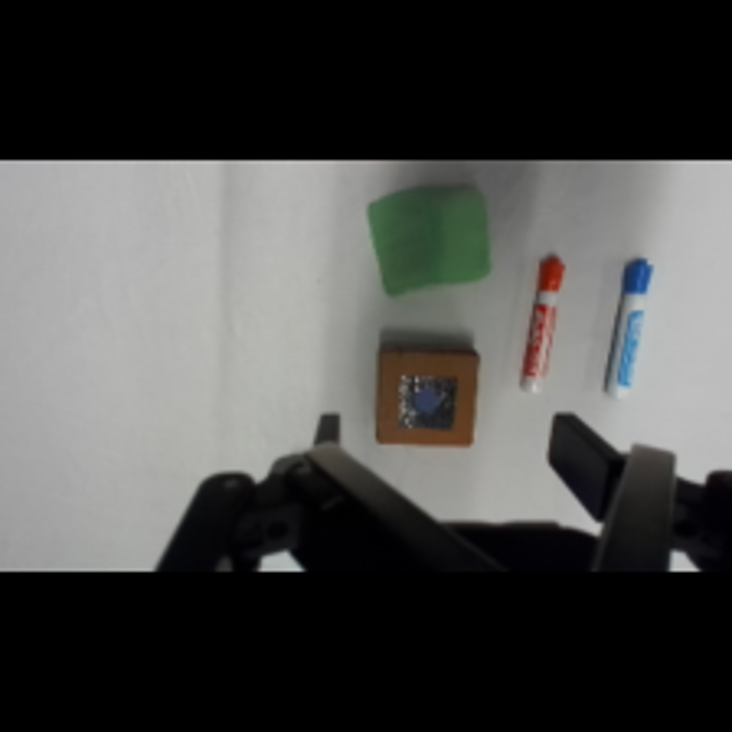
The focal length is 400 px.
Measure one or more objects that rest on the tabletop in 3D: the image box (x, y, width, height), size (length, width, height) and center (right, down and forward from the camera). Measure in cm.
1. green cloth: [369, 186, 121, 108]; [9.9, 8.2, 4.6]; [5.6, -11.1, 35.0] cm

